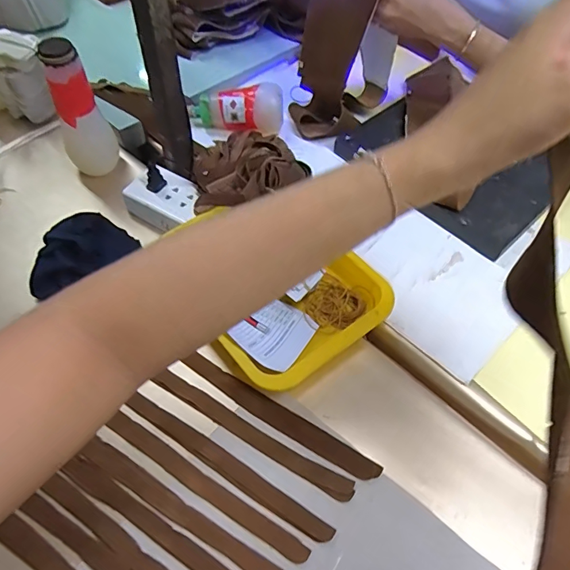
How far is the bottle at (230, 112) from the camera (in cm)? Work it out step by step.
Edge pixels: (188, 109), (283, 109)
Real size ≈ 14.7 cm
Size in the image = 283 - 188 = 95 px
Focal length ≈ 440 px
Depth = focal length × real size / size in the image = 440 × 14.7 / 95 = 68.1 cm
